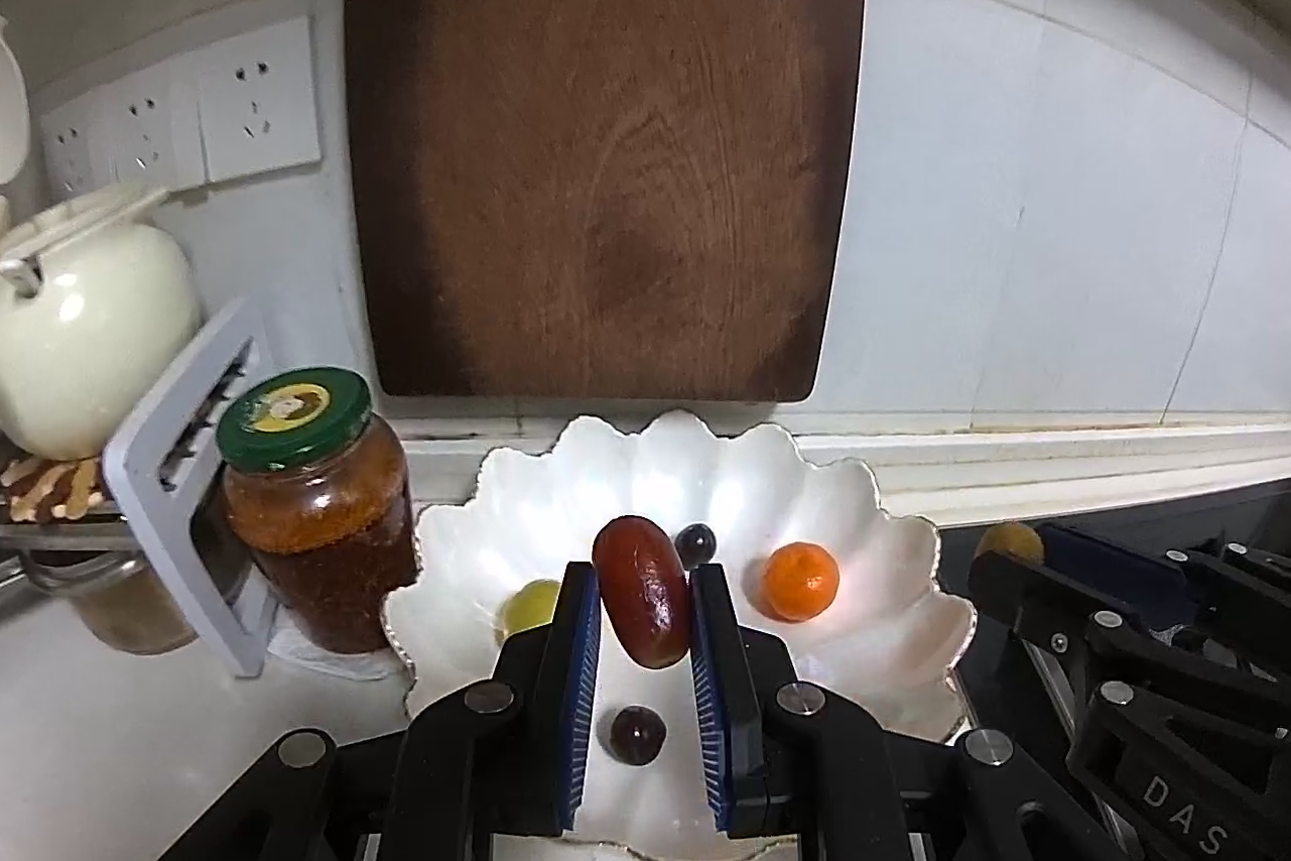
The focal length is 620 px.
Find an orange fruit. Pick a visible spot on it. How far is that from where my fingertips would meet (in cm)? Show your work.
Where the fingertips would meet: at (641, 584), depth: about 13.1 cm
Orange fruit: at (799, 581), depth: about 32.4 cm
Forward = object depth - fingertip depth = 32.4 - 13.1 = 19.3 cm
Right of the fingertips: about 8.6 cm
Down from the fingertips: about 5.2 cm
Straight-line distance = sqrt(forward^2 + right^2 + down^2) = sqrt(19.3^2 + 8.6^2 + 5.2^2) = 21.8 cm
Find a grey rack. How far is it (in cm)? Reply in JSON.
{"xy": [187, 515], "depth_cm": 23.9}
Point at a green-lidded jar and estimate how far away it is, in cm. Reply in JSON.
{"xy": [318, 505], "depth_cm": 25.7}
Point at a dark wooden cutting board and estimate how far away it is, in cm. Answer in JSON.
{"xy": [601, 82], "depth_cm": 27.4}
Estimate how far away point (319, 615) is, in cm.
28.4
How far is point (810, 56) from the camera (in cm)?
26.6
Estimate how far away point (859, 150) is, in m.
0.324
